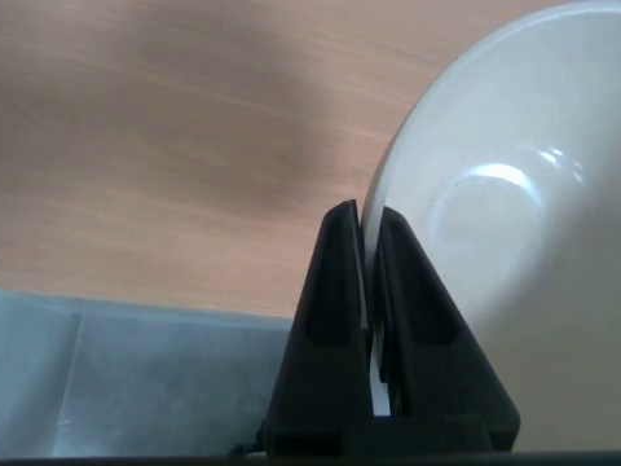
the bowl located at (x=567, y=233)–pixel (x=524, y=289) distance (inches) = 1
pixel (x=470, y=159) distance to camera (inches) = 6
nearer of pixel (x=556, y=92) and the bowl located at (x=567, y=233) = pixel (x=556, y=92)
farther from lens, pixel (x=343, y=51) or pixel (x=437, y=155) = pixel (x=343, y=51)
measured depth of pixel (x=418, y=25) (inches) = 13
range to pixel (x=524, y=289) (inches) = 6
